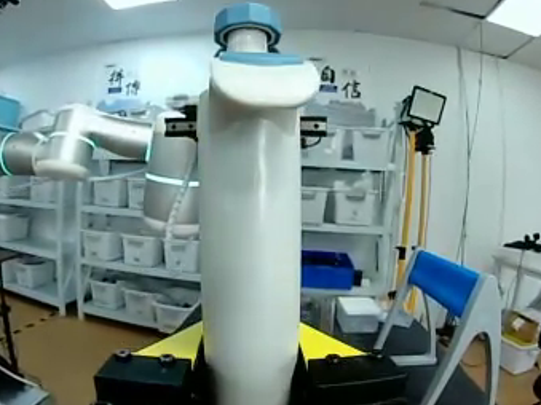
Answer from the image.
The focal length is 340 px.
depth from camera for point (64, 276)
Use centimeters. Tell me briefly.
The distance between the lens and point (64, 276) is 248.6 centimeters.
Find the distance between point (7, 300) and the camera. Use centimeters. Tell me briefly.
In this image, the depth of point (7, 300) is roughly 235.3 centimeters.
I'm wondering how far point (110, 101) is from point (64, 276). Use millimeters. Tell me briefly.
Going straight from point (64, 276) to point (110, 101) covers 1692 millimeters.
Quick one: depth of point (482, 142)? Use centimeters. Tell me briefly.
From the lens, point (482, 142) is about 259.4 centimeters away.
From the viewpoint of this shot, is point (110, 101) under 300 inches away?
Yes.
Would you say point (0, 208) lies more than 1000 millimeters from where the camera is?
Yes.
